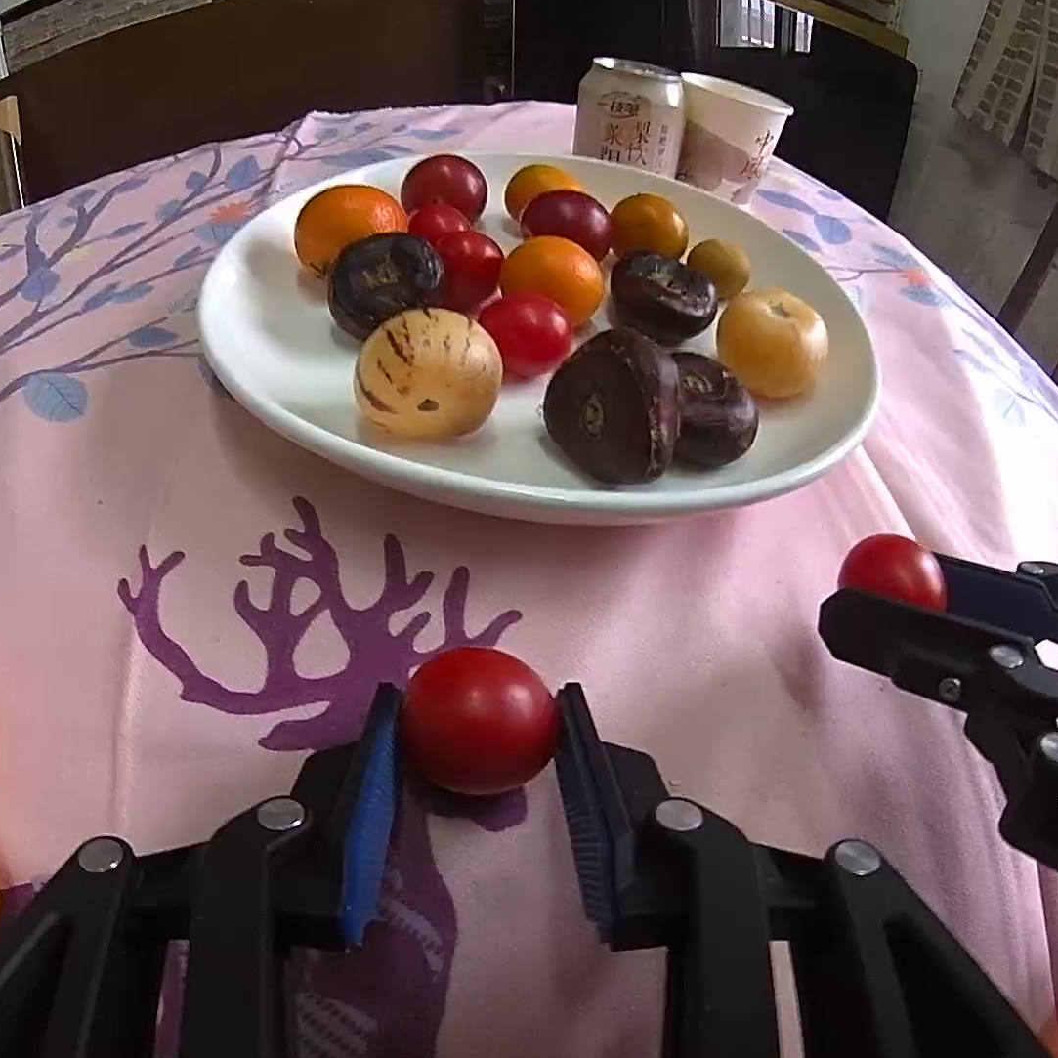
[INFO] the red tomato at x=477, y=715 width estimate: 30 millimetres
[INFO] estimated 3D distance, the dark fruit at x=613, y=402 to the orange at x=559, y=270: 73 millimetres
[INFO] farther object (the white plate at x=276, y=345 | the red tomato at x=477, y=715): the white plate
[INFO] the orange at x=559, y=270 z-depth: 189 millimetres
[INFO] the dark fruit at x=613, y=402 depth (from camera): 147 millimetres
